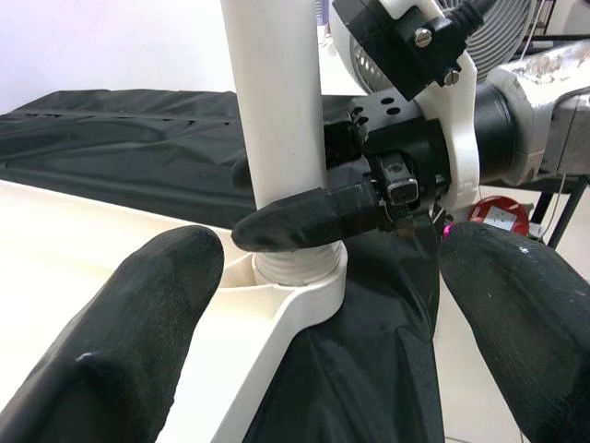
The distance from the camera to the point at (x=451, y=188) is 170 millimeters.
As far as I can tell, the point at (x=540, y=307) is 63 millimeters from the camera.
The distance from the camera to the leg at pixel (x=276, y=102) is 165 millimeters.
The depth of the point at (x=288, y=200) is 178 millimeters.
From the viewpoint of this photo, the point at (x=530, y=425) is 67 millimeters away.
As far as I can tell, the point at (x=492, y=356) is 79 millimeters from the camera.
As far as I can tell, the point at (x=522, y=378) is 69 millimeters from the camera.
Looking through the camera, the point at (x=418, y=157) is about 162 millimeters away.
